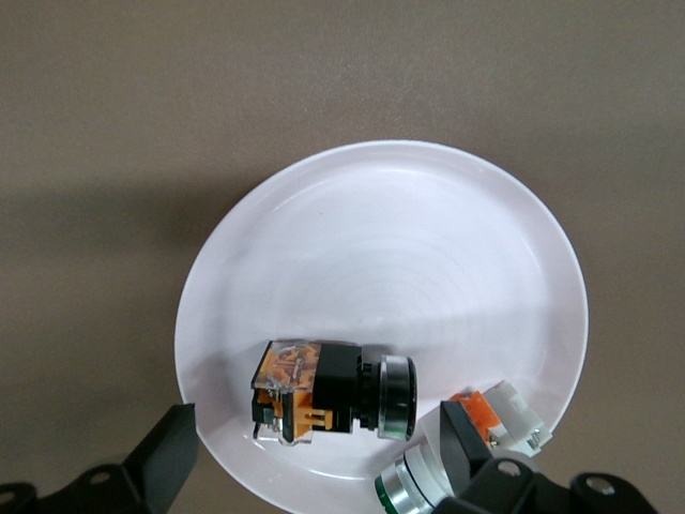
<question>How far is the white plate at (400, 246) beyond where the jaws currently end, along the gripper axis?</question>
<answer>3 centimetres.</answer>
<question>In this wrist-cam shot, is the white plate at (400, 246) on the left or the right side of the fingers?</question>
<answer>Right.</answer>
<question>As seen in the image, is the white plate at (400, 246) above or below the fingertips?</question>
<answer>Above.</answer>
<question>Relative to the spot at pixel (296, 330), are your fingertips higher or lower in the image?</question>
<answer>Lower.</answer>
